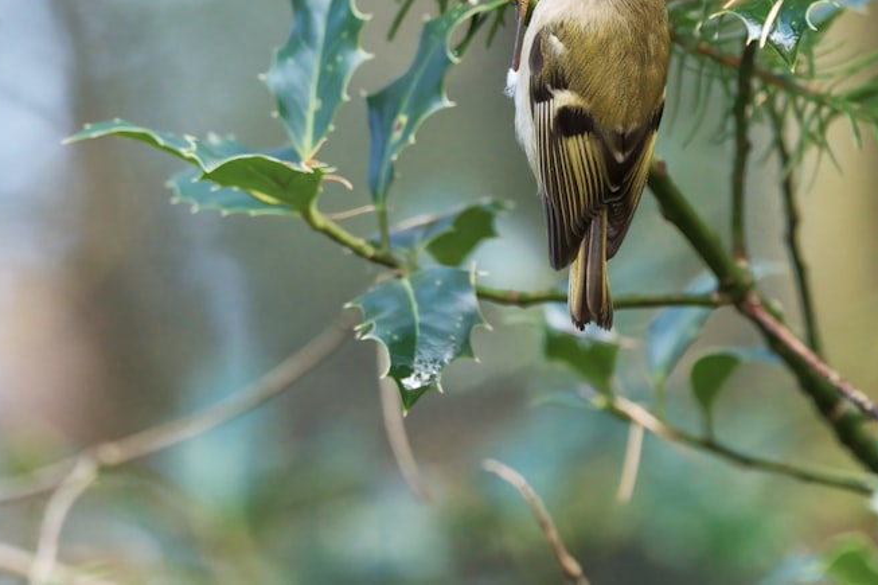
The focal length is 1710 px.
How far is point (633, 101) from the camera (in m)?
0.37
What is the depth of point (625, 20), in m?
0.38
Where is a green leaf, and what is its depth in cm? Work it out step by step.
Position in the image: (229, 170)
Edge pixels: (89, 124), (315, 197)
Apparent size = √((315 − 89)² + (197 − 124)²) = 237 px
Actual size ≈ 4.2 cm
Distance from the camera = focal length × actual size ÷ apparent size = 1710 × 4.2 ÷ 237 = 30.3 cm
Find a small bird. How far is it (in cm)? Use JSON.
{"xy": [596, 89], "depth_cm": 37.6}
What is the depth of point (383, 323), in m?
0.30
